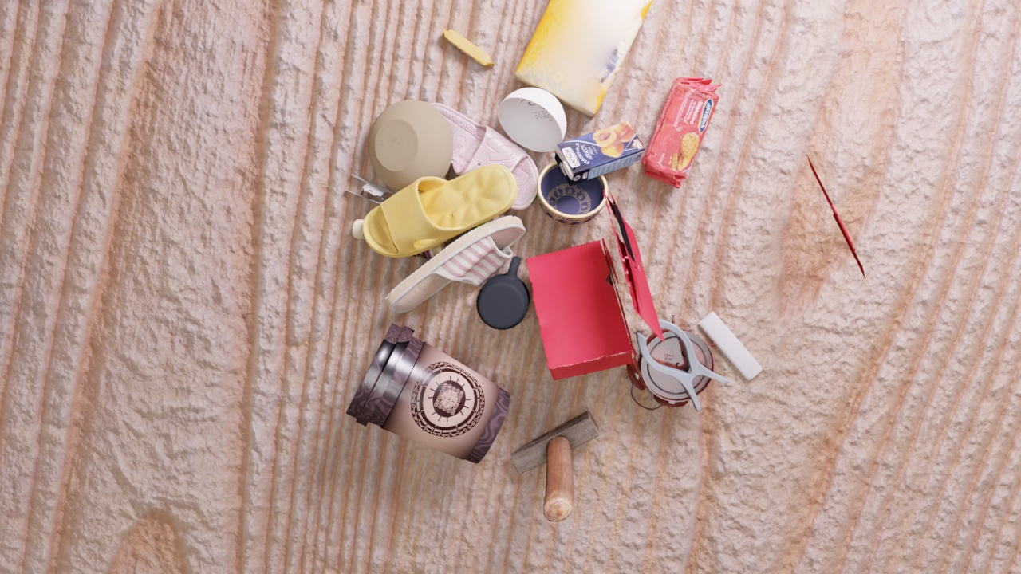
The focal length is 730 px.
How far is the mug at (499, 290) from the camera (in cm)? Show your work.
Opposite edges: (513, 257), (513, 327)
Physical span ~ 11.6 cm
Span in pixels = 327 - 257 = 70 px
Depth = focal length * physical span / span in pixels = 730 * 11.6 / 70 = 121.0 cm
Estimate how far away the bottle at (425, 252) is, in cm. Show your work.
Opposite edges: (351, 231), (433, 254)
Physical span ~ 14.2 cm
Span in pixels = sqrt((433 - 351)**2 + (254 - 231)**2) = 85 px
Depth = focal length * physical span / span in pixels = 730 * 14.2 / 85 = 122.0 cm
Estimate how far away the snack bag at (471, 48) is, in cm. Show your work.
Opposite edges: (443, 30), (493, 66)
Physical span ~ 9.8 cm
Span in pixels = sqrt((493 - 443)**2 + (66 - 30)**2) = 62 px
Depth = focal length * physical span / span in pixels = 730 * 9.8 / 62 = 115.4 cm
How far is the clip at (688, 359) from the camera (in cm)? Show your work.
Opposite edges: (636, 334), (700, 405)
Physical span ~ 15.2 cm
Span in pixels = sqrt((700 - 636)**2 + (405 - 334)**2) = 96 px
Depth = focal length * physical span / span in pixels = 730 * 15.2 / 96 = 115.6 cm
